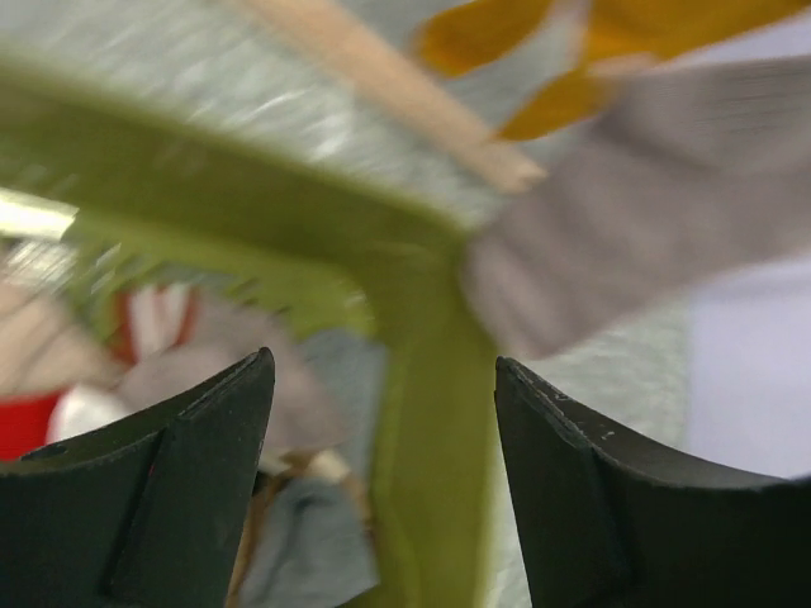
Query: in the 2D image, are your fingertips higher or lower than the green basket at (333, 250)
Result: Lower.
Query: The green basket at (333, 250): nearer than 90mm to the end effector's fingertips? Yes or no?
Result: No.
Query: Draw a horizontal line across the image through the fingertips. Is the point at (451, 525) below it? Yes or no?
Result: Yes.
